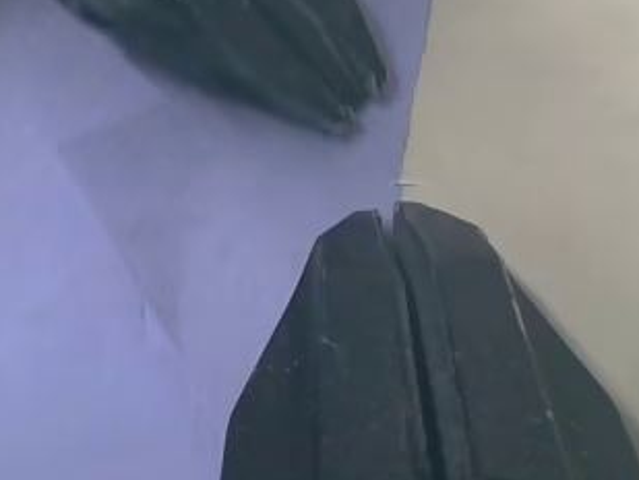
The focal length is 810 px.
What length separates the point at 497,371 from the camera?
6.6 centimetres

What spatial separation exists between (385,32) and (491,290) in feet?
0.174

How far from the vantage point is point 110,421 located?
0.100 m

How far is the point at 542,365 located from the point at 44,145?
78 mm

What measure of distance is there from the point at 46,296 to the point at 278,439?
56 mm

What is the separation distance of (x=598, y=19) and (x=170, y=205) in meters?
0.064

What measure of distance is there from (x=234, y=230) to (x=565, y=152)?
0.044 m

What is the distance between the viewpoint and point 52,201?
112 mm

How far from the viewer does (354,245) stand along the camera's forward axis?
0.083 meters

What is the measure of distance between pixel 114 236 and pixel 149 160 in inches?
0.45

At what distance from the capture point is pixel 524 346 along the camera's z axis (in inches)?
2.69

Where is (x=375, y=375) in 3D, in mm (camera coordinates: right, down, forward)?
(4, 11, 66)

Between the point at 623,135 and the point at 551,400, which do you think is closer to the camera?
the point at 551,400

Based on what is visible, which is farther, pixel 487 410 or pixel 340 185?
pixel 340 185

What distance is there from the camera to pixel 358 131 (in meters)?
0.109

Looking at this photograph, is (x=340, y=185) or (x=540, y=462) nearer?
(x=540, y=462)

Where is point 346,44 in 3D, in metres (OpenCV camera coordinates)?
(0.003, -0.024, 0.099)

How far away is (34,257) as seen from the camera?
0.364 feet

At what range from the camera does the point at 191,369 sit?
10.0 cm

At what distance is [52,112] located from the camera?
11.6 centimetres

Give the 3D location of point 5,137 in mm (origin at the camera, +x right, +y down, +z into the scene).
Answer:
(-46, -15, 117)
